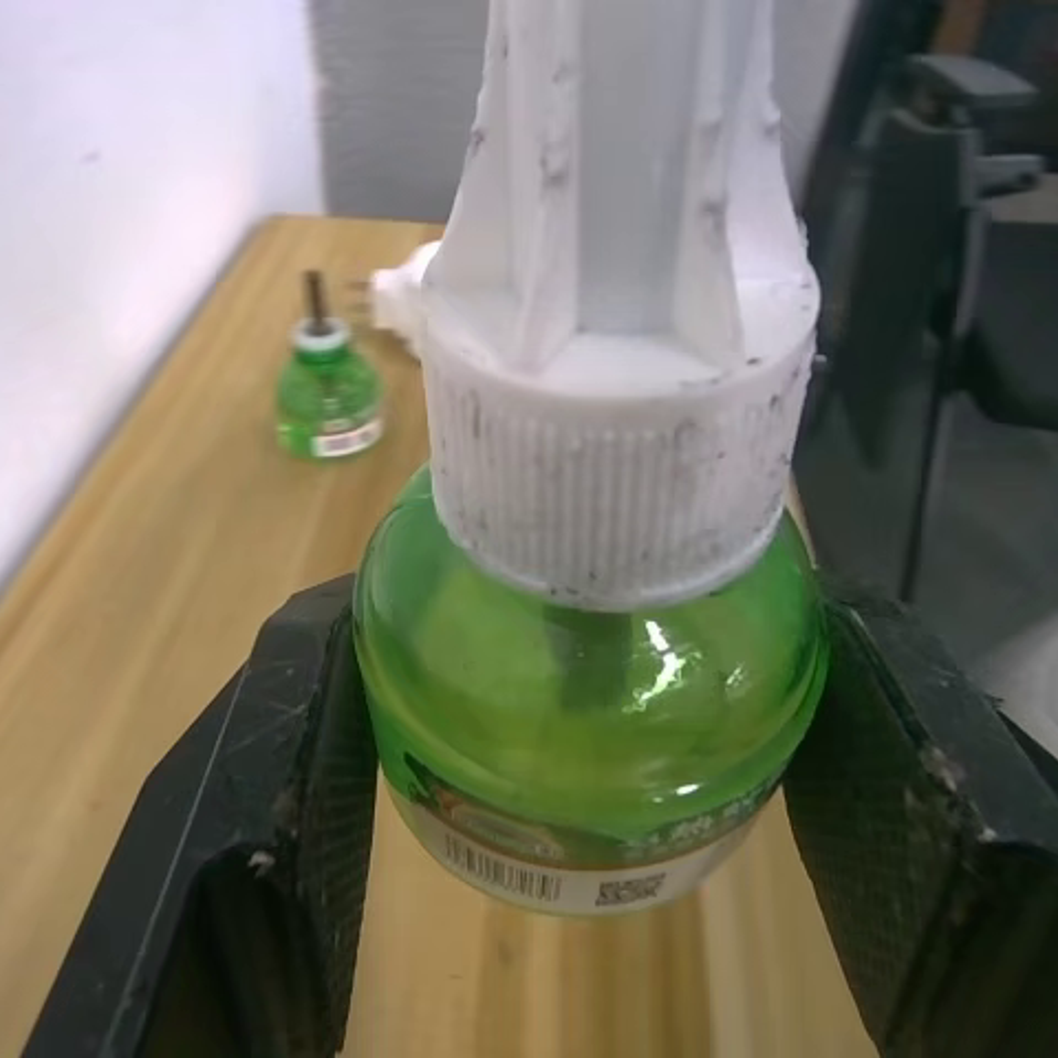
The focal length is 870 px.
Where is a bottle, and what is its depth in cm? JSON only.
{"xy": [329, 386], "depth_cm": 32.6}
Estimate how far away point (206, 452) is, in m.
0.359
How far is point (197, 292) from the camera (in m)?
0.445
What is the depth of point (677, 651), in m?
0.065
